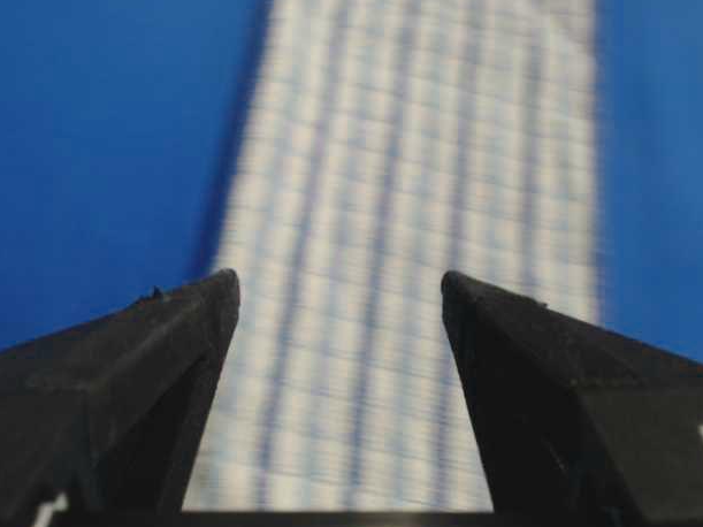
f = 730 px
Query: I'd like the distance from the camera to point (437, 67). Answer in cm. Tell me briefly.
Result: I'd say 29.5 cm.
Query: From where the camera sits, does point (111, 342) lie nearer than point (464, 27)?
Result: Yes
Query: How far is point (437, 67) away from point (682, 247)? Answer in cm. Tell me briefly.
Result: ~12.0 cm
